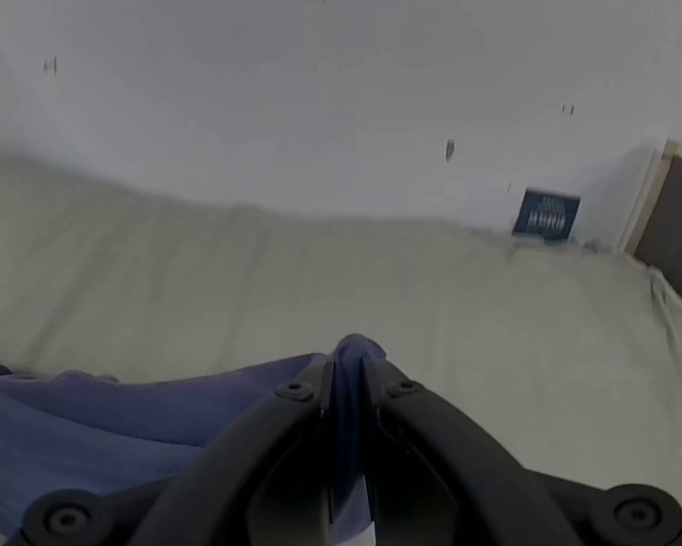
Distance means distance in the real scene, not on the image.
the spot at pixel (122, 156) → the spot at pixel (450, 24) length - 79.1 cm
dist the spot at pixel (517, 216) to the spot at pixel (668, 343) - 48.1 cm
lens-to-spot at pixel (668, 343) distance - 51.0 cm
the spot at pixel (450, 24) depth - 63.2 cm
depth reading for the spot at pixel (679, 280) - 64.6 cm
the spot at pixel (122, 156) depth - 77.5 cm
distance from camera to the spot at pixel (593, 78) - 67.8 cm
